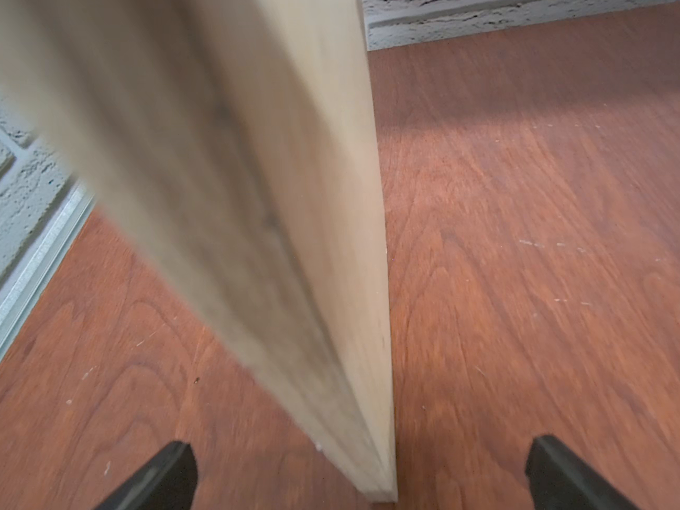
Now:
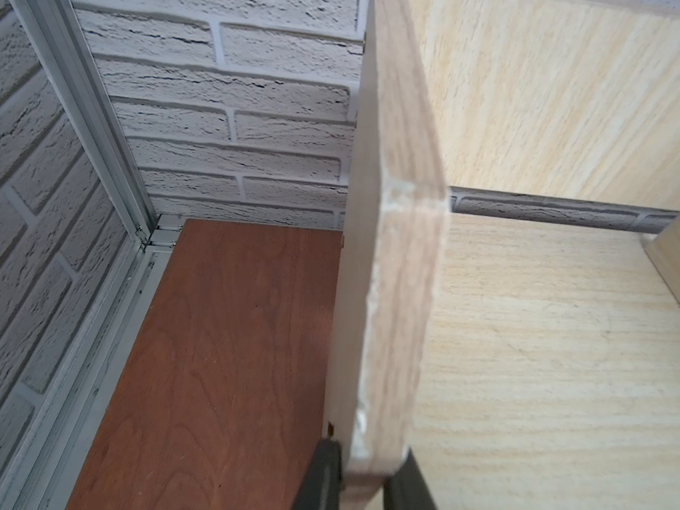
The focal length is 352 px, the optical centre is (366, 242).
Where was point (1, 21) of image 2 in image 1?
out of view
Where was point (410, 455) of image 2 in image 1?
moved
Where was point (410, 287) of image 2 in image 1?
moved
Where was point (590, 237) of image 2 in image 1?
out of view
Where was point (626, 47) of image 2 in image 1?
out of view
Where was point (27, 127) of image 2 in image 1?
out of view
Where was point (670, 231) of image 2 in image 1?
out of view
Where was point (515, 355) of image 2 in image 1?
out of view
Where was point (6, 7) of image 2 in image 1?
out of view
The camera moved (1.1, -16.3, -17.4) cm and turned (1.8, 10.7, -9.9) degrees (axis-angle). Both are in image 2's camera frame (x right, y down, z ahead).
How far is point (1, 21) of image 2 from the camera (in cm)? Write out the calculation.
Same point in image 1: out of view, so can't triangulate
Depth by eye ≈ 30.9 cm
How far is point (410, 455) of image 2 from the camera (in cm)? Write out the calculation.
Same point in image 1: it moved, so can't triangulate
Depth by eye ≈ 7.5 cm
